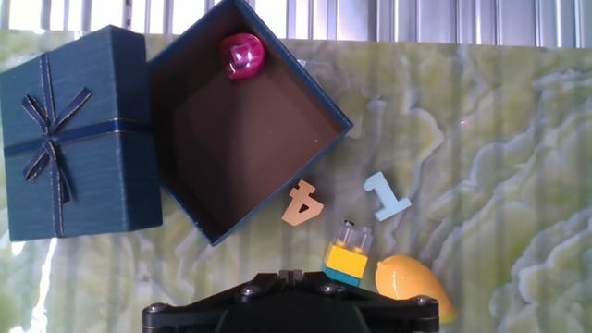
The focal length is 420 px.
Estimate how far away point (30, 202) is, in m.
0.343
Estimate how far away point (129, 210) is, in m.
0.297
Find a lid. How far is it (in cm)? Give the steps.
Location: (67, 146)
Opposite edges: (68, 43), (87, 234)
Apparent size = √((87 − 68)² + (234 − 43)²) = 192 px
Actual size ≈ 14.7 cm
Depth = focal length × actual size ÷ apparent size = 420 × 14.7 ÷ 192 = 32.2 cm
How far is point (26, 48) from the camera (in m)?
0.401
